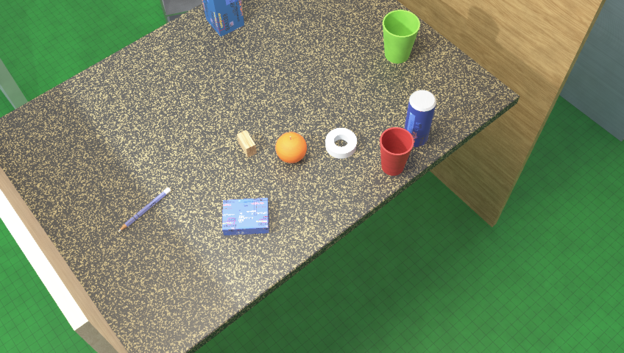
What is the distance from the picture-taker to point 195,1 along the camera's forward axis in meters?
2.548

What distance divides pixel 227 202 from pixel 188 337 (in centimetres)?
27.2

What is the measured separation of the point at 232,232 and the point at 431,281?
1.048 metres

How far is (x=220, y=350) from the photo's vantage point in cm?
202.0

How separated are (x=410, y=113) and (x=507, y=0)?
1.568 feet

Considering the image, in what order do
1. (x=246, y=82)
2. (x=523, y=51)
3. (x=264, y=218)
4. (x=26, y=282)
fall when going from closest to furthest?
(x=264, y=218), (x=246, y=82), (x=523, y=51), (x=26, y=282)

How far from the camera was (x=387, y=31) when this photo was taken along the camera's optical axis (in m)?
1.416

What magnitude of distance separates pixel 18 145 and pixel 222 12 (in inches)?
21.20

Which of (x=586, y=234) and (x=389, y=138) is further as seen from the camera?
(x=586, y=234)

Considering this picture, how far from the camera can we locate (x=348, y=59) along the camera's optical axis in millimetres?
1507

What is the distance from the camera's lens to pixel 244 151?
137.4 cm

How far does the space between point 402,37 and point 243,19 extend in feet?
1.298

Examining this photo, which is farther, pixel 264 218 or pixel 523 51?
pixel 523 51

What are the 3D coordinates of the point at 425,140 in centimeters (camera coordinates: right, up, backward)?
(23.9, 7.7, -136.2)

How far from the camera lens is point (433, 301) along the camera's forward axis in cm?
209.0

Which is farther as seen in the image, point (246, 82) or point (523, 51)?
point (523, 51)

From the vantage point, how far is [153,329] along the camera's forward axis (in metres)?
1.181

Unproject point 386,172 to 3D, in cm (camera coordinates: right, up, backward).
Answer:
(15.4, 0.8, -133.8)

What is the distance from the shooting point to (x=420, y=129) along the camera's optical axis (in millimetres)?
1316

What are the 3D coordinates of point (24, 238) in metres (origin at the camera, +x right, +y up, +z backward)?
(-0.396, -0.086, -0.894)

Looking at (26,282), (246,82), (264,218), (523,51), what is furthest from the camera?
(26,282)

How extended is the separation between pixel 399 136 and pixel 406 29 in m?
0.313

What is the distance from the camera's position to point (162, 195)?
1317 mm
